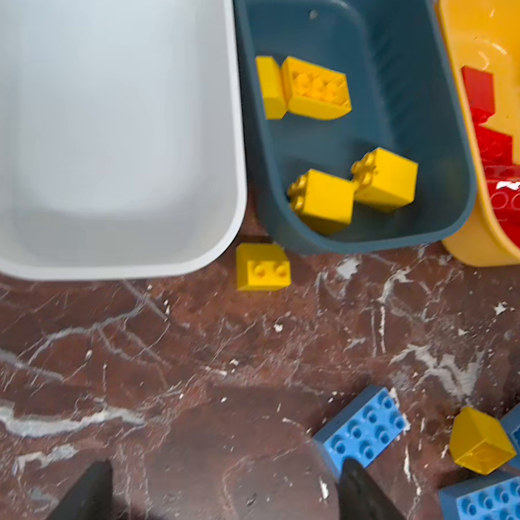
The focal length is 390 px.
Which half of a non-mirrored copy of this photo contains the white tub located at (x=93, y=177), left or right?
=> Left
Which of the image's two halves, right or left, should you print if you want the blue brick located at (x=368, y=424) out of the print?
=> Left
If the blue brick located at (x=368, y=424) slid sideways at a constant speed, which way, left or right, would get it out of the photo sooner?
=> Right
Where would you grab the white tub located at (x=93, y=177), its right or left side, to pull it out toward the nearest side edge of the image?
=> Left
